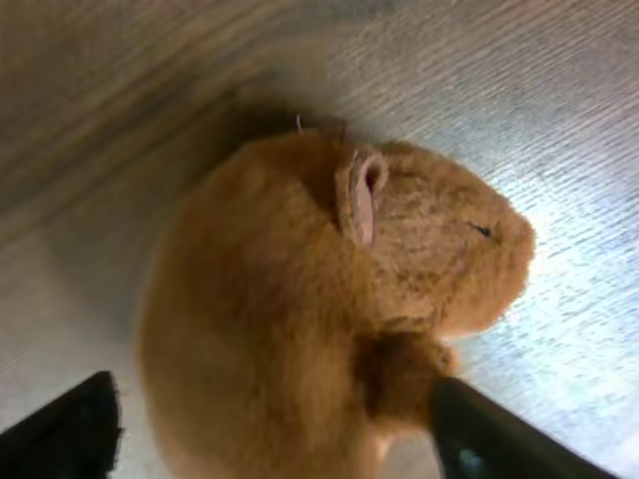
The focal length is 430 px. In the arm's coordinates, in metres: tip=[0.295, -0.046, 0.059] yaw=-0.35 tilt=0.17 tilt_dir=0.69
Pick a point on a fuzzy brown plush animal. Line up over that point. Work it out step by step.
Fuzzy brown plush animal: pixel (297, 293)
Where the gripper would land: (278, 393)
Offset right in the image ≈ 0.005 m
Offset up in the image ≈ 0.020 m
Image right, in the arm's axes = (cos(yaw), sin(yaw)) = (cos(-0.35), sin(-0.35)) = (0.939, -0.343)
Image up, in the arm's axes = (-sin(yaw), cos(yaw)) = (0.343, 0.939)
Move = offset right × image right + offset up × image up = 0.005 × (0.939, -0.343) + 0.020 × (0.343, 0.939) = (0.012, 0.017) m
Goal = tip + move = (0.295, -0.046) + (0.012, 0.017) = (0.307, -0.029) m
Distance to move = √(0.012² + 0.017²) = 0.021 m
Already lined up (within 0.02 m)? 0.021 ≥ 0.02, so no
